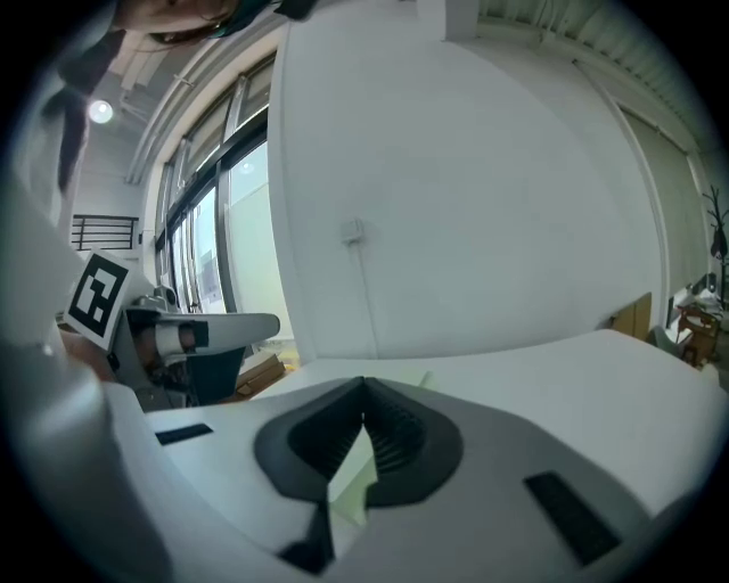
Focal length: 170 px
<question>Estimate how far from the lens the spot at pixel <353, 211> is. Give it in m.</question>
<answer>0.635</answer>
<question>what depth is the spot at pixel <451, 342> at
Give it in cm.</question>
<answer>57.0</answer>
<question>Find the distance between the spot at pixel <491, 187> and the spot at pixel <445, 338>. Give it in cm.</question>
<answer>58.0</answer>
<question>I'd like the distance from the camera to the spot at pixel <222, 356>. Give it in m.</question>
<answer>0.119</answer>
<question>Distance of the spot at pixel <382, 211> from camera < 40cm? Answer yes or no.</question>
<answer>no</answer>
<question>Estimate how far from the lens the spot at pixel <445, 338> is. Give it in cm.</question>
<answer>57.6</answer>
